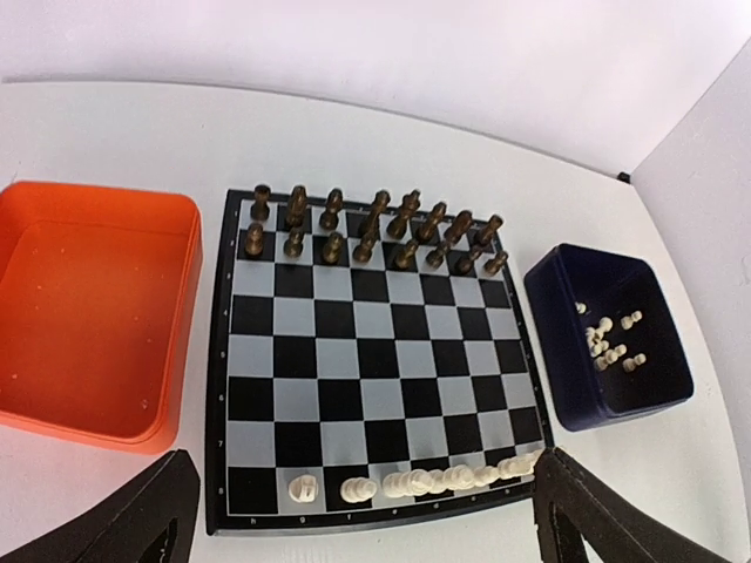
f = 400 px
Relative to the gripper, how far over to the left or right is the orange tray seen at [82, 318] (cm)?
left by 22.0
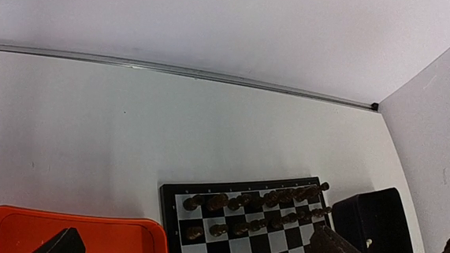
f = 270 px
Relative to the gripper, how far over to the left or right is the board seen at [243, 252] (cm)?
right by 6.1
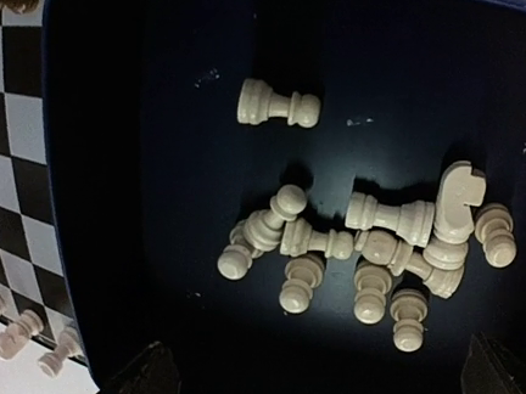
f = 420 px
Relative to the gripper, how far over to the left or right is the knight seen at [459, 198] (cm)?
right by 4.9
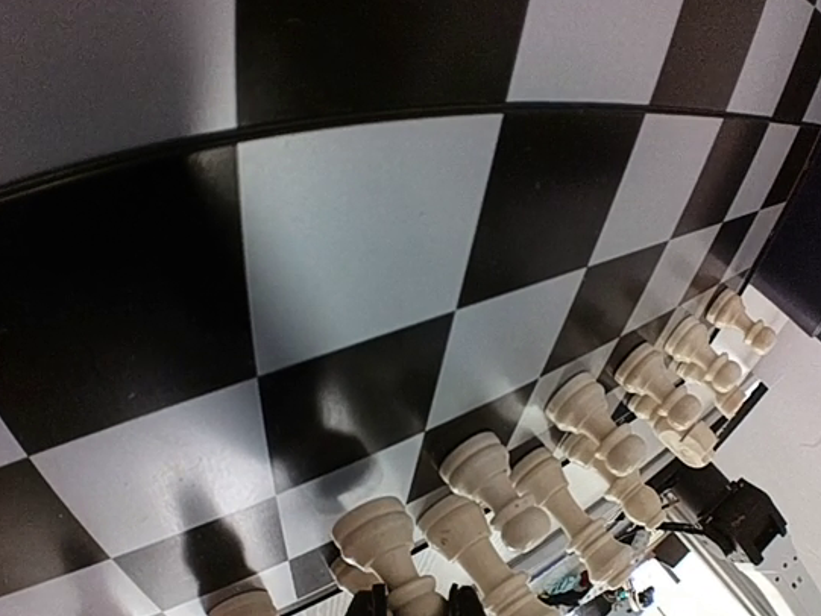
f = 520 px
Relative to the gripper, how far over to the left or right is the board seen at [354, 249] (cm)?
left by 0.7
